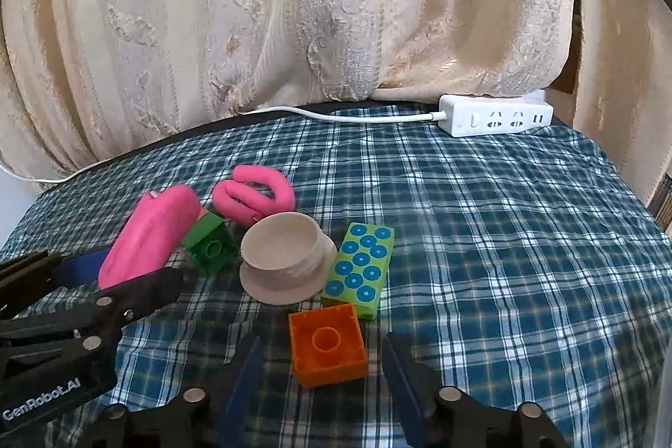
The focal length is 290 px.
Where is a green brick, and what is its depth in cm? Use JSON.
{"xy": [208, 250], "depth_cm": 18.0}
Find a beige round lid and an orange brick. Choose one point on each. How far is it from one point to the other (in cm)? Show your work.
Beige round lid: pixel (282, 258), depth ≈ 16.3 cm
Orange brick: pixel (328, 352), depth ≈ 12.0 cm
Offset in the image plane ≈ 4.8 cm
Depth offset = 16.3 − 12.0 = 4.3 cm
Distance = √(offset in the image plane² + depth offset²) = √(4.8² + 4.3²) = 6.4 cm
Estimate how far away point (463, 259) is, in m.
0.17
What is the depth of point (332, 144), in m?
0.29
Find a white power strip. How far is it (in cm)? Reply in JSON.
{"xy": [494, 120], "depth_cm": 26.5}
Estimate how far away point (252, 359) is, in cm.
10.4
